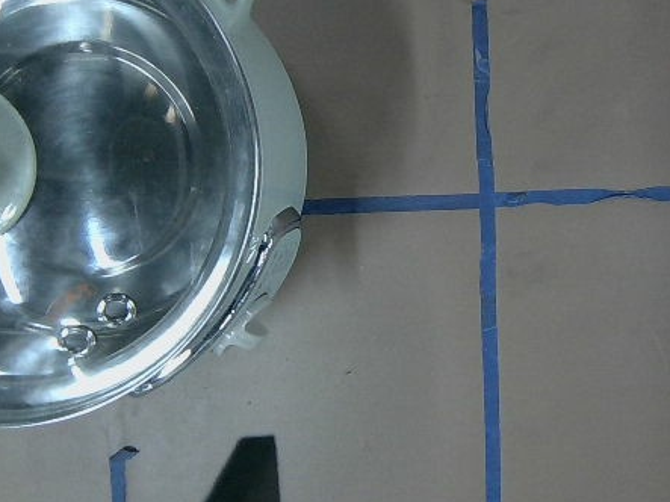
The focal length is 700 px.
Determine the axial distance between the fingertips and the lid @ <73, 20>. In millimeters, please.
246 mm
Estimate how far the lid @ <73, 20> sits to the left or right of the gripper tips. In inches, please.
Left: 8.4 in
